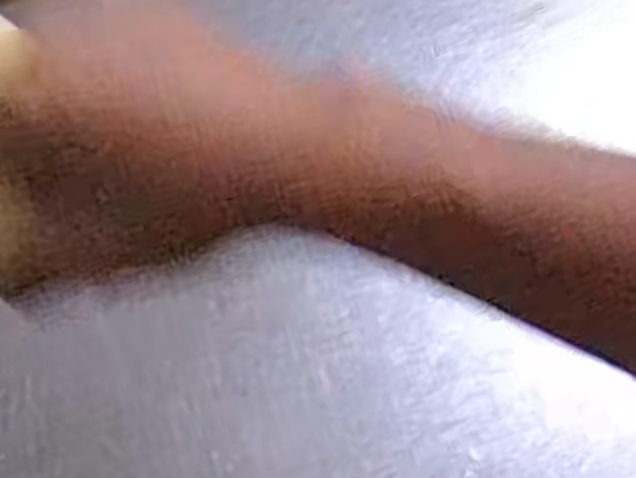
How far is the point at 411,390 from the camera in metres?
0.59

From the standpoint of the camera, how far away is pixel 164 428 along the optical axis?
0.59 metres

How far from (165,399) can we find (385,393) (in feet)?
0.41

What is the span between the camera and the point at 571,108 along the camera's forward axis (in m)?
0.71

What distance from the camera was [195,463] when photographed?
579mm

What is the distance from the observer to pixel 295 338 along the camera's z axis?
24.09 inches

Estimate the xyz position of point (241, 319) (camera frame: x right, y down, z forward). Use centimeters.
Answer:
(-4.5, 4.8, 62.3)

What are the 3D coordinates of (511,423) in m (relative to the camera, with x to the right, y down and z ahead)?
(0.109, 0.104, 0.571)

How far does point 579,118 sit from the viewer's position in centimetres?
70.7

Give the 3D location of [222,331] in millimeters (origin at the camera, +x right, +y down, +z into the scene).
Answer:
(-56, 56, 621)

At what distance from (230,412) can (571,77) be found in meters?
0.34

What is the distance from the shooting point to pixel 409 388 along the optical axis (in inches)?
23.14

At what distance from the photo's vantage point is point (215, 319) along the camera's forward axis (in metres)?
0.62

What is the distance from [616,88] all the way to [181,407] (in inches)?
14.40

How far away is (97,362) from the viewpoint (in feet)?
2.01

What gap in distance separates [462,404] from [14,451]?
24.8cm
